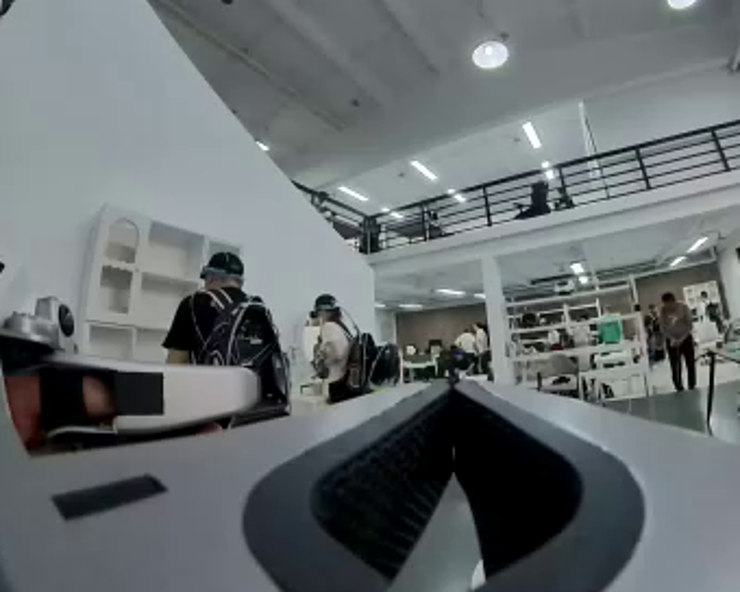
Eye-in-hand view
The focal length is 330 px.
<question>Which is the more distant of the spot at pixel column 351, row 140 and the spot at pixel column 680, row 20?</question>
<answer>the spot at pixel column 351, row 140</answer>
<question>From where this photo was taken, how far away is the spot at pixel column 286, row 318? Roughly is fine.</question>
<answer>3.1 meters</answer>
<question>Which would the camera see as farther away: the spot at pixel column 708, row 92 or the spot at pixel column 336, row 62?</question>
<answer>the spot at pixel column 336, row 62</answer>
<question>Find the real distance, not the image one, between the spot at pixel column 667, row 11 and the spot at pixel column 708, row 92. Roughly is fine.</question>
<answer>1.6 meters</answer>
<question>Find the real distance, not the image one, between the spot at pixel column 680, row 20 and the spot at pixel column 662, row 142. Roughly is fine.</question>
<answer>2.6 meters</answer>
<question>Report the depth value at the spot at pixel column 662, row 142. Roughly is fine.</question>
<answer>3.3 meters</answer>
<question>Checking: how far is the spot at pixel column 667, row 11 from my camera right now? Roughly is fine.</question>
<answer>2.7 meters</answer>
